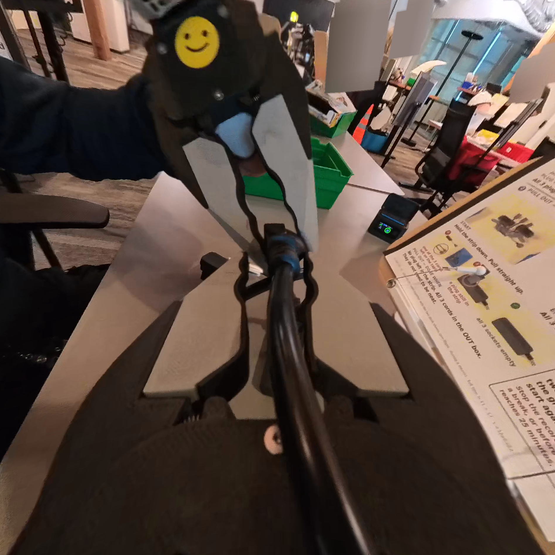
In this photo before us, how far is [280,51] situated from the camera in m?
0.136

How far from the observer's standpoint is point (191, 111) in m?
0.142

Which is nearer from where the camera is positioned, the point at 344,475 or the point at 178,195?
the point at 344,475

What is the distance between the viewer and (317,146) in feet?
2.223

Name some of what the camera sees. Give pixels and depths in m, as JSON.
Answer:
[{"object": "desk", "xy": [177, 226], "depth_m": 0.421}]

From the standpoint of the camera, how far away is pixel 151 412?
0.191 ft

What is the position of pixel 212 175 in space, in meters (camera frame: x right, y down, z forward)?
(-0.042, -0.065, 0.150)

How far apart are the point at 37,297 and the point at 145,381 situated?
417 mm

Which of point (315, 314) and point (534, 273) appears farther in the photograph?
point (534, 273)

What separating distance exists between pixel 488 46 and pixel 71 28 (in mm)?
7847

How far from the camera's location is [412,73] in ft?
12.238

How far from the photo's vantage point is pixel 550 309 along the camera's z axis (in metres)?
0.211

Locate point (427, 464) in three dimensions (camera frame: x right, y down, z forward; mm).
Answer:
(29, 36, 47)

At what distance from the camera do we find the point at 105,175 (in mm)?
329

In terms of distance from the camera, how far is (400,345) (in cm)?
7.6

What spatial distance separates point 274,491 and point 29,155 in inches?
17.02

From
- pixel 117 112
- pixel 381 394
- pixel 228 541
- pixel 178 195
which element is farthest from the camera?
pixel 178 195

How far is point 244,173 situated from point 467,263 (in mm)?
268
